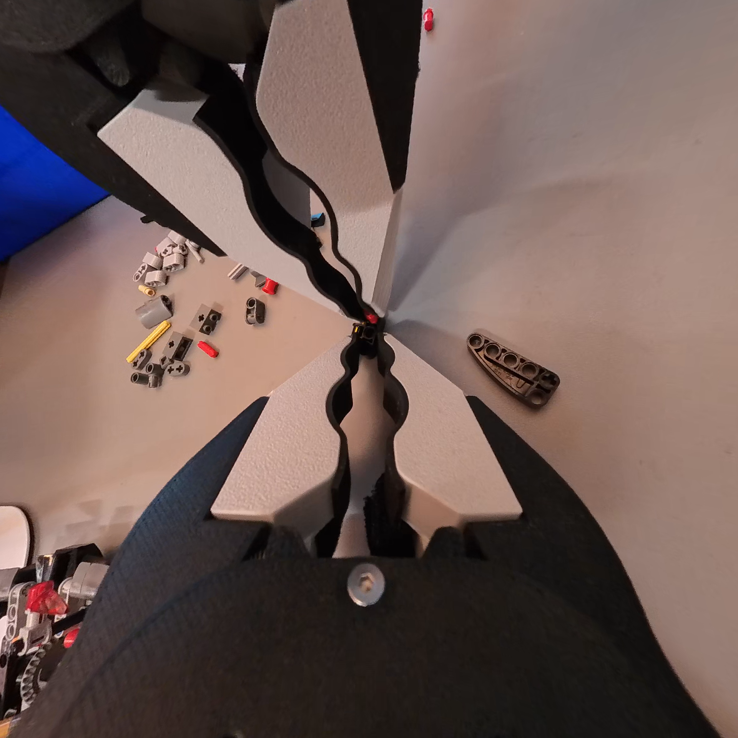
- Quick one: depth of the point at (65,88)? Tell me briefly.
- In camera coordinates, the point at (65,88) has a depth of 6.5 centimeters.
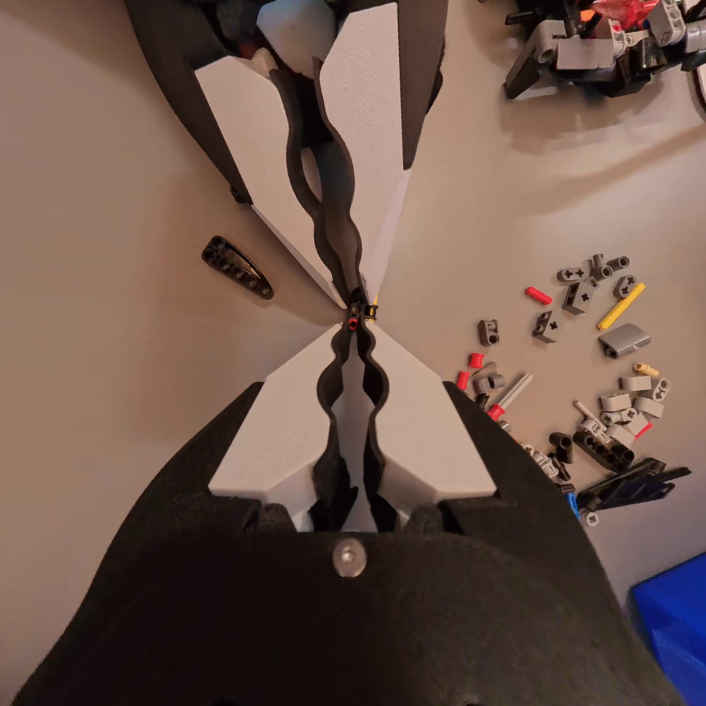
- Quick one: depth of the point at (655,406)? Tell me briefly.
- In camera coordinates, the point at (655,406) has a depth of 17.3 centimeters.
